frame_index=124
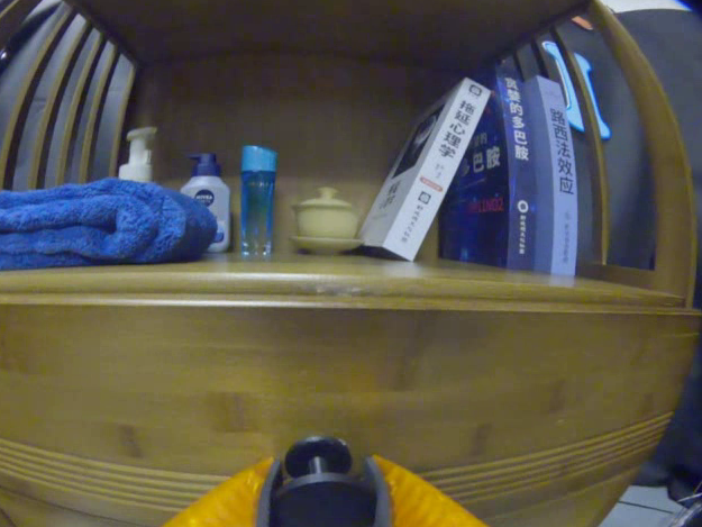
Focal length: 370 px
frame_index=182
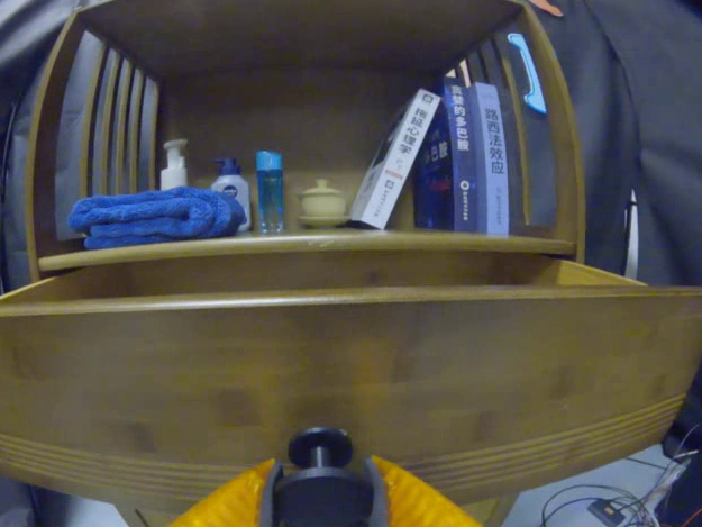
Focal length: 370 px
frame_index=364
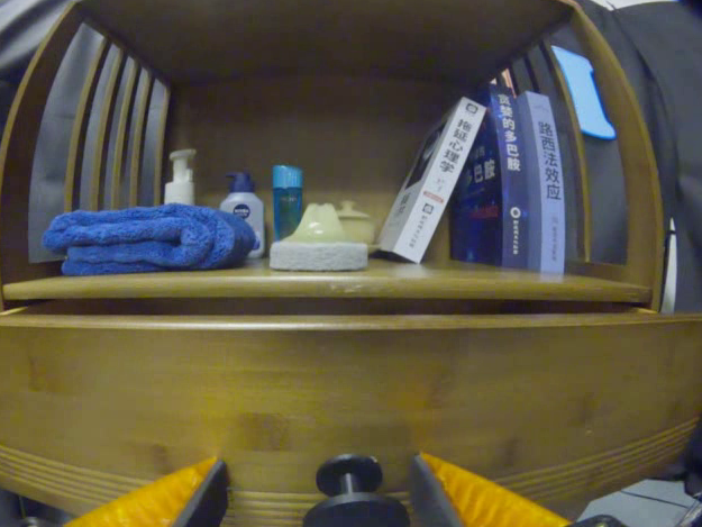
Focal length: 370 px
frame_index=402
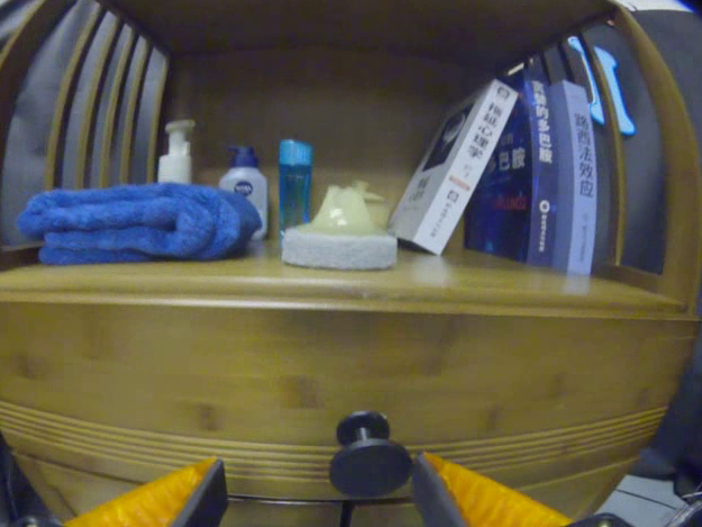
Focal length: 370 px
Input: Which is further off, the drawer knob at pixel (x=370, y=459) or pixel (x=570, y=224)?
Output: pixel (x=570, y=224)
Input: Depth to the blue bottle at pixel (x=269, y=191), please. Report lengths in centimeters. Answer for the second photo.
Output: ~53.9cm
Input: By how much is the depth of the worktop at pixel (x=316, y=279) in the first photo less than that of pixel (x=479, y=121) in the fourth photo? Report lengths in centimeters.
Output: 21.2cm
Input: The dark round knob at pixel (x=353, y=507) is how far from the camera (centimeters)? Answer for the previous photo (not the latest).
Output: ~10.5cm
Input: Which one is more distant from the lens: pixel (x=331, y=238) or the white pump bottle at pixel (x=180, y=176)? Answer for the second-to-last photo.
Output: the white pump bottle at pixel (x=180, y=176)
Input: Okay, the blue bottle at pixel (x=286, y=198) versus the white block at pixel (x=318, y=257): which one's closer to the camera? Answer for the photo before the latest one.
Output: the white block
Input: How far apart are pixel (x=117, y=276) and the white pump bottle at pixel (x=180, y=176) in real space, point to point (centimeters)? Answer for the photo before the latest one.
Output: ~29.8cm
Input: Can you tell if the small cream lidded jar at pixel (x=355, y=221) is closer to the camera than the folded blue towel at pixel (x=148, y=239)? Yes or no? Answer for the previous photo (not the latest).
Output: no
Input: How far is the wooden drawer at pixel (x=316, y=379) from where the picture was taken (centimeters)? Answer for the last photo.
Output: ~16.6cm
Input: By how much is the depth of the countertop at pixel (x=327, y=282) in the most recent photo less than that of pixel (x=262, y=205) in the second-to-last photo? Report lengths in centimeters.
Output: 32.1cm
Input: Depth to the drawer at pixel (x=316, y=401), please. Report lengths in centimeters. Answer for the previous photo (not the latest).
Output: ~13.7cm
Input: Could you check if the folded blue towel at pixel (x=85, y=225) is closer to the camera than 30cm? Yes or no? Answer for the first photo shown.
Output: yes
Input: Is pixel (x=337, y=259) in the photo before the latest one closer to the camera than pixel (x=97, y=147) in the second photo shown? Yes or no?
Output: yes
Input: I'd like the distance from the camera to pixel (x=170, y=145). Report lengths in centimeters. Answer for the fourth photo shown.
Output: ~41.2cm
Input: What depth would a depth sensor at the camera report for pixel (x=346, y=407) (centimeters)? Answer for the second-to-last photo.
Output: ~13.8cm
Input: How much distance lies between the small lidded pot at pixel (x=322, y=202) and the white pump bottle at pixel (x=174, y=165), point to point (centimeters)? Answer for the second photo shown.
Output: ~25.1cm
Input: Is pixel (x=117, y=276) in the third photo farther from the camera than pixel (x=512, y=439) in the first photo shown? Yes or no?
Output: yes
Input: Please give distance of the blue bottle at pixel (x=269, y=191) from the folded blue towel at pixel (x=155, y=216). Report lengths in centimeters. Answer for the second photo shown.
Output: ~23.4cm
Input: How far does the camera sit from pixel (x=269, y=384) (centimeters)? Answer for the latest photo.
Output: ~16.4cm
